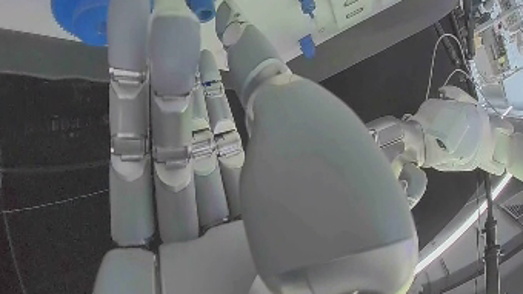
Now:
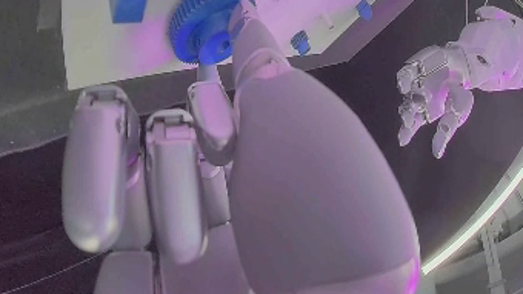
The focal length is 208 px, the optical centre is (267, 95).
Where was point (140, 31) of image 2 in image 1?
out of view
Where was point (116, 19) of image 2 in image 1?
moved
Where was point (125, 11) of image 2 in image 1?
moved
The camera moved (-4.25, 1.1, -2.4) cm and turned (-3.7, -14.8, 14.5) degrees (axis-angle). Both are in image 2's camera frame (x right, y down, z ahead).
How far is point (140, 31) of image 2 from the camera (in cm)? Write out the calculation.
In image 1: out of view, so can't triangulate
Depth: about 11.0 cm
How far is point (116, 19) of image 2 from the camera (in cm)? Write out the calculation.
In image 1: it moved, so can't triangulate
Depth: about 6.4 cm
